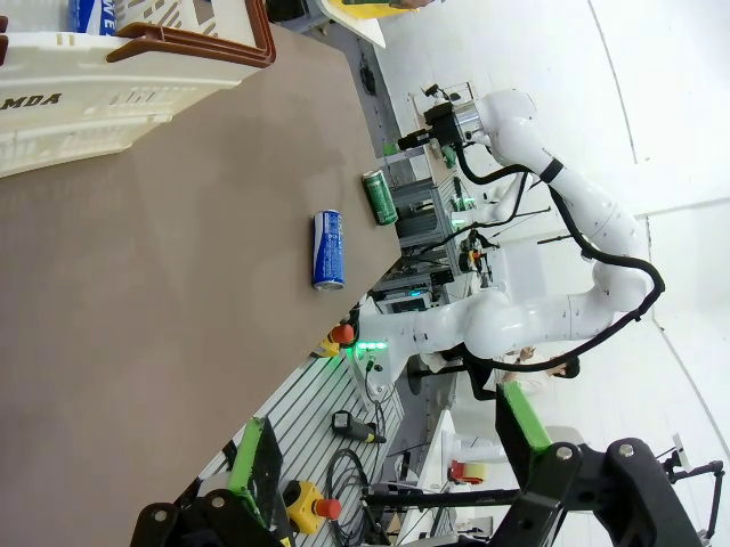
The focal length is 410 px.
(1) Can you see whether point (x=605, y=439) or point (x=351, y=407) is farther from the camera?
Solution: point (x=605, y=439)
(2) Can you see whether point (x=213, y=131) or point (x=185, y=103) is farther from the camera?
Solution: point (x=213, y=131)
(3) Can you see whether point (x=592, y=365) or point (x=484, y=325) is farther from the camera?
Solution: point (x=592, y=365)
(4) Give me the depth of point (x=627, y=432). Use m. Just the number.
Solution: 2.633
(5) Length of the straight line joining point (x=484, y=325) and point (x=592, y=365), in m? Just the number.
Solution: 3.426
